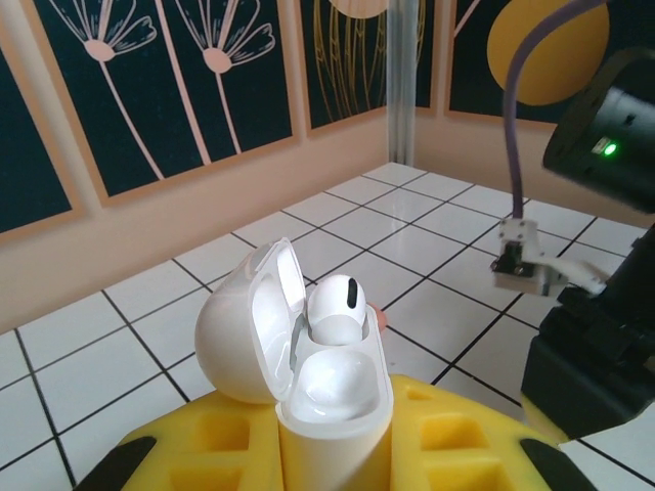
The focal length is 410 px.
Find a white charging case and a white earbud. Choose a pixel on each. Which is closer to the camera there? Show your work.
White charging case: at (331, 393), depth ≈ 7.6 cm
White earbud: at (338, 302), depth ≈ 9.9 cm
Comparison: 7.6 < 9.9
Answer: white charging case
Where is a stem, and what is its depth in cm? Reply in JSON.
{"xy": [103, 67], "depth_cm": 46.3}
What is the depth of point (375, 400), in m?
0.073
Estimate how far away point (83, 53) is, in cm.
44.5
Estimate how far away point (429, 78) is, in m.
0.781
